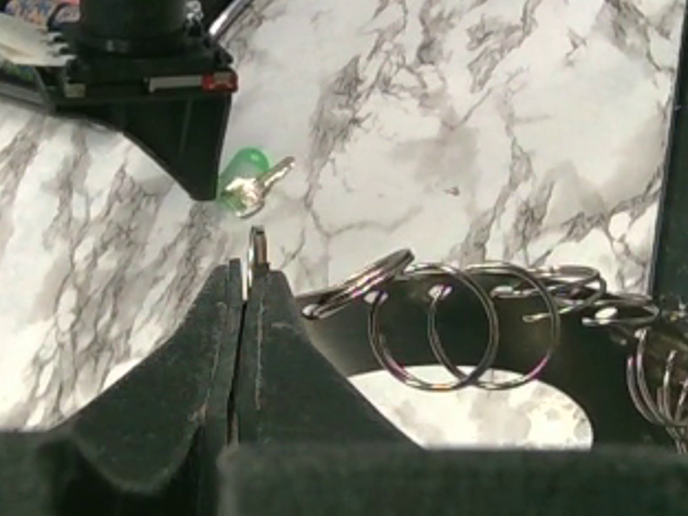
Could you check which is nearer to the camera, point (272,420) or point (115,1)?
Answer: point (272,420)
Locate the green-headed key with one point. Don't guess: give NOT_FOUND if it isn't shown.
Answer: (245,173)
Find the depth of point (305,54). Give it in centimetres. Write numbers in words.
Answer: sixty-one centimetres
